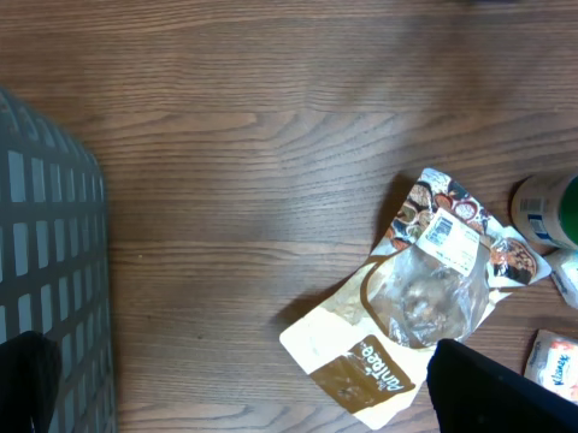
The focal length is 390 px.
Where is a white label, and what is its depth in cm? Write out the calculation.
Pixel: (448, 241)
Edge pixels: (429, 227), (475, 258)
Apparent span = sqrt((475 - 429)^2 + (258 - 227)^2) = 55 px
Physical span ≈ 4.7 cm
Distance = focal length * physical span / apparent span = 390 * 4.7 / 55 = 33.3 cm
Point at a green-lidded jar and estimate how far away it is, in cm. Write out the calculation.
Pixel: (566, 202)
Edge pixels: (567, 171), (567, 247)
Apparent span = 247 - 171 = 76 px
Physical span ≈ 6.1 cm
Distance = focal length * physical span / apparent span = 390 * 6.1 / 76 = 31.3 cm
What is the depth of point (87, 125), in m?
0.379
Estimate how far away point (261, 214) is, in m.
0.375
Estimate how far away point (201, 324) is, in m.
0.383
